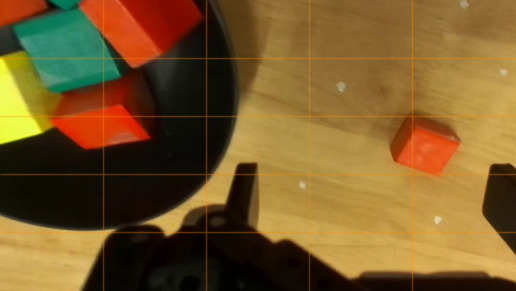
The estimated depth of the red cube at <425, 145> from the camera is 249 mm.
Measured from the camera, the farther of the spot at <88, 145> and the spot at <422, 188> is the spot at <422, 188>.
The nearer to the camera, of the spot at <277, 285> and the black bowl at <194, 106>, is the spot at <277, 285>.
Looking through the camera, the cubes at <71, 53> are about 218 mm away.
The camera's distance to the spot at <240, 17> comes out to 234 mm.
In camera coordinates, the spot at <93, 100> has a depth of 226 mm.
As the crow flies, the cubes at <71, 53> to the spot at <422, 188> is 229 mm.
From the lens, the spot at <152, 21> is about 197 mm away.
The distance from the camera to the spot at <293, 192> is 295 mm.
